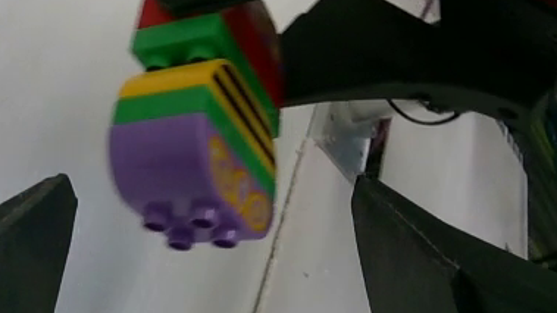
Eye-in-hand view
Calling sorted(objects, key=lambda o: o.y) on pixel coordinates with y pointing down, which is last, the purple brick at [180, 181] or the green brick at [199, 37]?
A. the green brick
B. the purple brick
B
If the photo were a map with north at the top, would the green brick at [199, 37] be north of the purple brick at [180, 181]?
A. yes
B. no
A
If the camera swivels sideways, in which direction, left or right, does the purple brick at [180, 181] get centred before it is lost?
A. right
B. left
B
